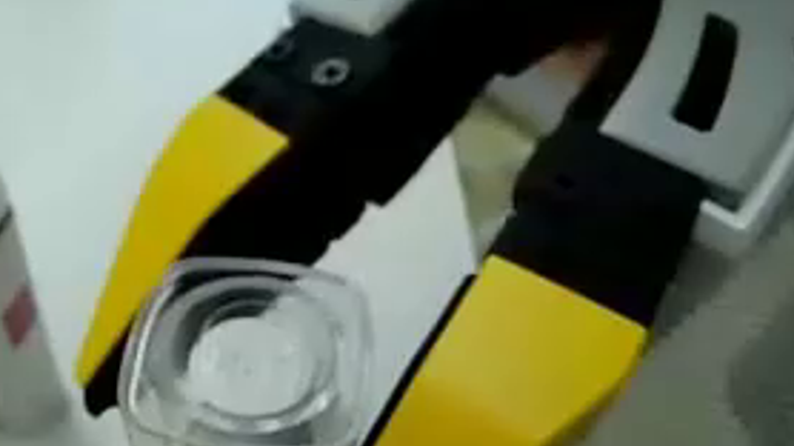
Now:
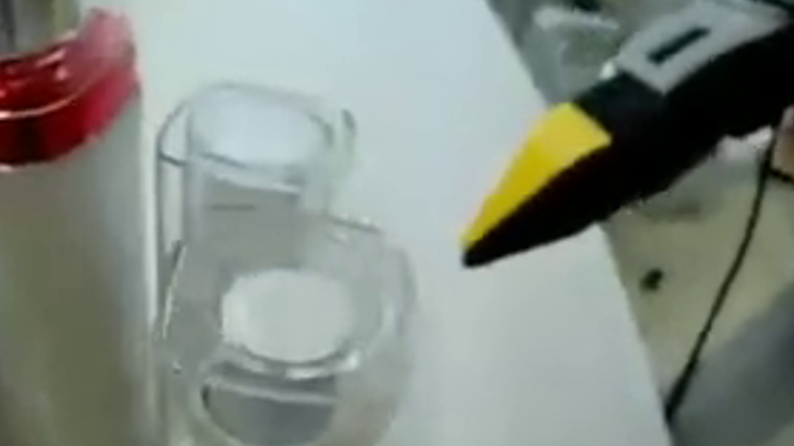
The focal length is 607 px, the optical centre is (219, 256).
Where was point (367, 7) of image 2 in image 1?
out of view
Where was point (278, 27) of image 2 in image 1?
[177, 13]
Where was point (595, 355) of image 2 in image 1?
[425, 295]
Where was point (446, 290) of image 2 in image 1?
hidden
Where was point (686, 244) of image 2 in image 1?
hidden
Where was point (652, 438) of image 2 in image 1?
hidden
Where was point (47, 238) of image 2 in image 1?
out of view
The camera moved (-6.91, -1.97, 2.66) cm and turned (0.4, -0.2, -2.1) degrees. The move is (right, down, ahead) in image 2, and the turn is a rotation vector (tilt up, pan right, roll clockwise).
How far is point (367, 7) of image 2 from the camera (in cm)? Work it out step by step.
Same point in image 1: out of view, so can't triangulate
Depth ≈ 49.0 cm
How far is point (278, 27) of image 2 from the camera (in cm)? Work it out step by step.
Same point in image 1: (177, 13)
Lens distortion: too large to triangulate
Depth ≈ 43.3 cm
